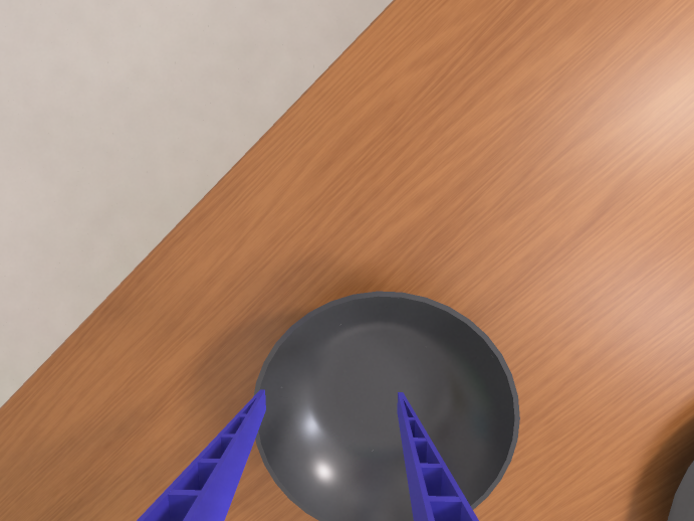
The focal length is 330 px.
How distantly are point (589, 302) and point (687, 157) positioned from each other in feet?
0.349

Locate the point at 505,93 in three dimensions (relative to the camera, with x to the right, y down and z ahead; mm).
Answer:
(99, -104, 206)

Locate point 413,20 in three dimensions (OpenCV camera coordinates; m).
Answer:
(0.041, -0.147, 0.203)

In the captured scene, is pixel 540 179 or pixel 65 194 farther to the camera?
pixel 65 194

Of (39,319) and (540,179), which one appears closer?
(540,179)

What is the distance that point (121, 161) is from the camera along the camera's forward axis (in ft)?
3.565

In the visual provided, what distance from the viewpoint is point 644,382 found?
0.228 m

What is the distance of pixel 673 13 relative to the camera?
0.638 ft

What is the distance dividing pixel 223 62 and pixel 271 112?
0.206 m

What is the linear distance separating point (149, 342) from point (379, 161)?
0.207 m

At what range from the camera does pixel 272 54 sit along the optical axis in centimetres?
101.3

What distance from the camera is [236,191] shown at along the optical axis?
0.224 metres

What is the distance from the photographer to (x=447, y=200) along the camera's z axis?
218 millimetres

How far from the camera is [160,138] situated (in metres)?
1.069

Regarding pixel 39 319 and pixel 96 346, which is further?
pixel 39 319

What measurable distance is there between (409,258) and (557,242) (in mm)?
97

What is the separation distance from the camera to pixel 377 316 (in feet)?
0.716

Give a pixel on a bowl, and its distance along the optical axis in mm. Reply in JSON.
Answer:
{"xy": [354, 406], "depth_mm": 238}
